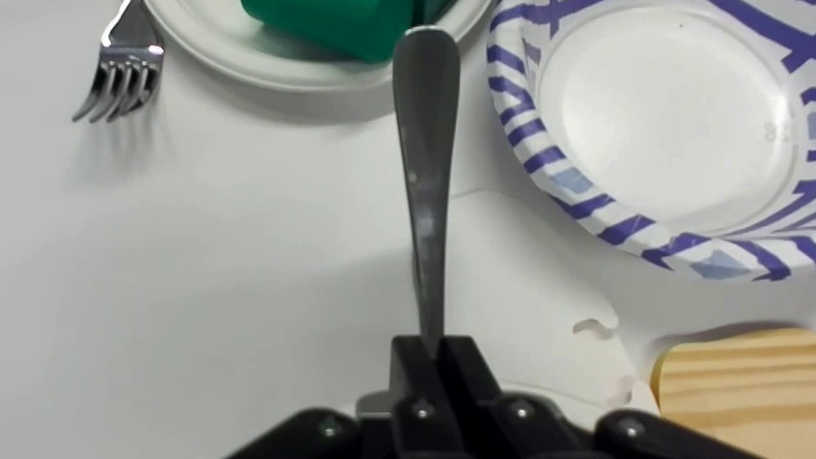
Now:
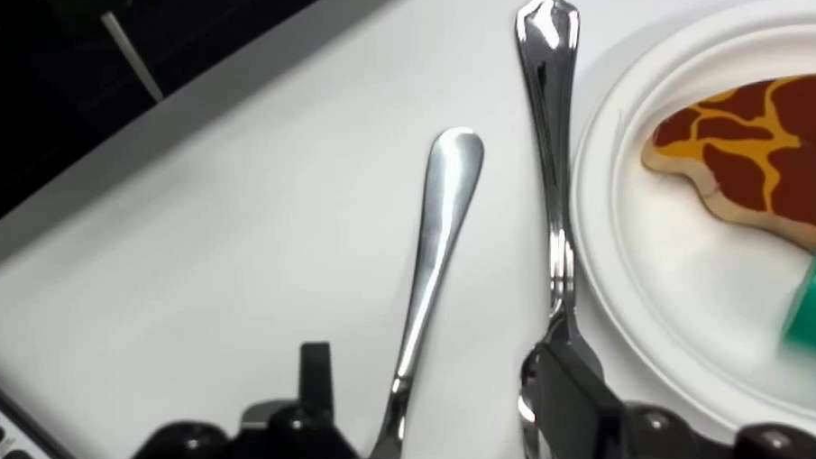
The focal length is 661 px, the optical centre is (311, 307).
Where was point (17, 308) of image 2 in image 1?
out of view
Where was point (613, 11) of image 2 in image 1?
out of view
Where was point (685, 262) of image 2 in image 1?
out of view
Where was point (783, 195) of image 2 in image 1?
out of view
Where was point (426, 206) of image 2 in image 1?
out of view
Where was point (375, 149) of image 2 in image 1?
out of view
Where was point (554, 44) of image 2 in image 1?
out of view
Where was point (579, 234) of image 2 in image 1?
out of view
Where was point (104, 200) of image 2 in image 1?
out of view
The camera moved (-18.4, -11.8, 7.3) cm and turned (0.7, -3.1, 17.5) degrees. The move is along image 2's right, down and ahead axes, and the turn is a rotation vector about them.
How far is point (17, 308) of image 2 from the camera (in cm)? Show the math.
In image 1: out of view, so can't triangulate
Depth by eye ≈ 24.2 cm
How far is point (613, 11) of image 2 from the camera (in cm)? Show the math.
In image 1: out of view, so can't triangulate
Depth by eye ≈ 24.2 cm
